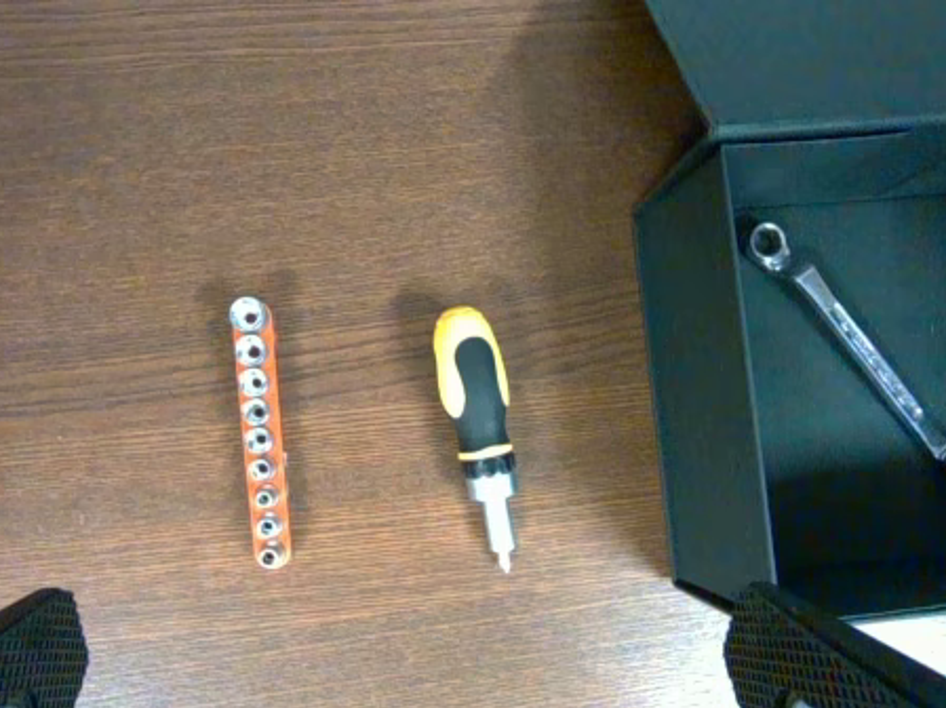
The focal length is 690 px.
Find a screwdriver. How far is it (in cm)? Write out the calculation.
Position in the image: (473, 376)
Opposite edges: (459, 309), (507, 572)
Size in the image = sqrt((507 - 459)^2 + (572 - 309)^2) = 267 px
Physical size: about 12.2 cm
Depth = focal length * physical size / size in the image = 690 * 12.2 / 267 = 31.5 cm
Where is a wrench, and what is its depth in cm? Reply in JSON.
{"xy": [772, 253], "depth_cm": 32.9}
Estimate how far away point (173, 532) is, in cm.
31.3
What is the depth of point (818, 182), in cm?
30.5
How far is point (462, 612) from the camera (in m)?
0.315
